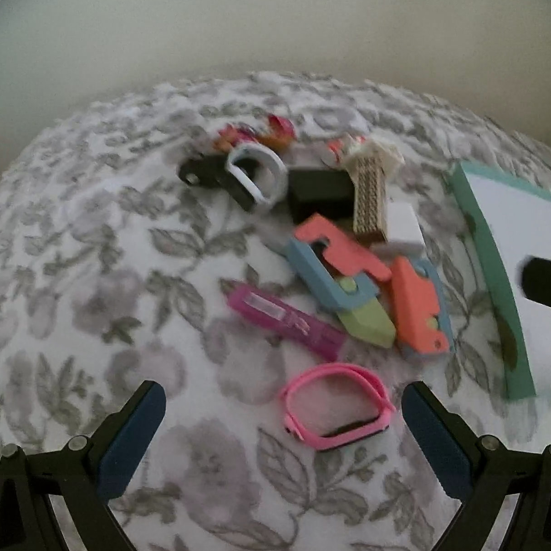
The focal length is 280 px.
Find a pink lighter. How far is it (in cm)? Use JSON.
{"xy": [264, 309], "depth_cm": 17.8}
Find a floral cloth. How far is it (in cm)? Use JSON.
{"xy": [89, 277], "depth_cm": 20.5}
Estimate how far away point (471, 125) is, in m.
0.31
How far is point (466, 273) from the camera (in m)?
0.20
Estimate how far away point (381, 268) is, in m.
0.18
